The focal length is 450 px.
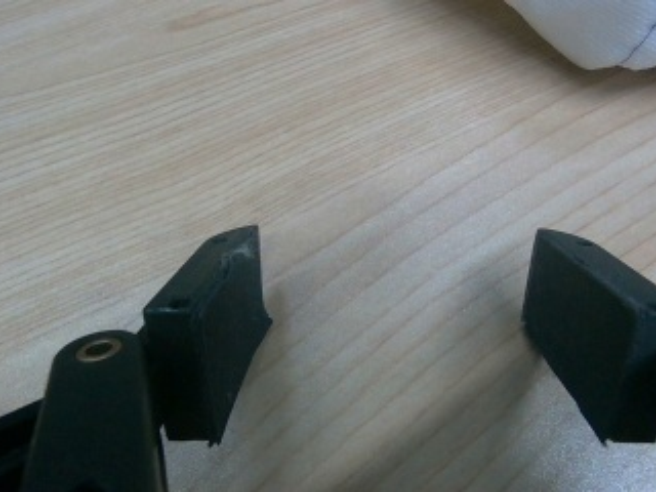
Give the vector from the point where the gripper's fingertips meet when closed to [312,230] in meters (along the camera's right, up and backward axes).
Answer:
(-0.020, 0.012, -0.005)

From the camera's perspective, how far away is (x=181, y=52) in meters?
0.15

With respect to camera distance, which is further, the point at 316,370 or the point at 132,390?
the point at 316,370

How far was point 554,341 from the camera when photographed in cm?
7.9

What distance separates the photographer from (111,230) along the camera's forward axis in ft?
0.40

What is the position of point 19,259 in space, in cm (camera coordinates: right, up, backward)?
(-7.9, -0.3, -11.8)

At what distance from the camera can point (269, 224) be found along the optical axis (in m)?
0.12

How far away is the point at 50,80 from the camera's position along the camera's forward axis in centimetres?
15.0

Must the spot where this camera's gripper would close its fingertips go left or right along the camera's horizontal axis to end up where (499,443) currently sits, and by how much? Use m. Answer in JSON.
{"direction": "right", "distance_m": 0.019}

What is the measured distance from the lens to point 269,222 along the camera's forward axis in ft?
0.39

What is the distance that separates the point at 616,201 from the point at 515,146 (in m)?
0.03

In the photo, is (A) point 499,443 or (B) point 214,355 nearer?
(B) point 214,355

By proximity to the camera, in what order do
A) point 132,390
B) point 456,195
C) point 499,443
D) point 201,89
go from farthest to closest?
1. point 201,89
2. point 456,195
3. point 499,443
4. point 132,390

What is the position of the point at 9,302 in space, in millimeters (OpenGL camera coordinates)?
(-77, -14, -113)

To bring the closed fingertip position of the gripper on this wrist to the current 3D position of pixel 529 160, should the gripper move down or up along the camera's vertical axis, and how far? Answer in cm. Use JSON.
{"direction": "up", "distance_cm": 3.2}

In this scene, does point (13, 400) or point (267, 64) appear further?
point (267, 64)

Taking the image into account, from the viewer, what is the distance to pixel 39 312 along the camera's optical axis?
0.364 feet

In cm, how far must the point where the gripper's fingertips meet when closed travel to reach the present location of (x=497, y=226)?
3.1

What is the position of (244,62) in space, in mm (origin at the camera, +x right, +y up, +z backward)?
(-28, 61, -151)

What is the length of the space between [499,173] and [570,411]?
0.07m

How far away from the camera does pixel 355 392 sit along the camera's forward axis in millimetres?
98

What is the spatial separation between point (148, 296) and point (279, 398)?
0.137 feet

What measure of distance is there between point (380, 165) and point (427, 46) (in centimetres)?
5.5

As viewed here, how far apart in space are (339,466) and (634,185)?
108mm

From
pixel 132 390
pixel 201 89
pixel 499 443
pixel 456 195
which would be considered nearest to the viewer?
pixel 132 390

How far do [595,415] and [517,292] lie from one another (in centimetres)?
4.1

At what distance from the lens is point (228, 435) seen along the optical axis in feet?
0.31
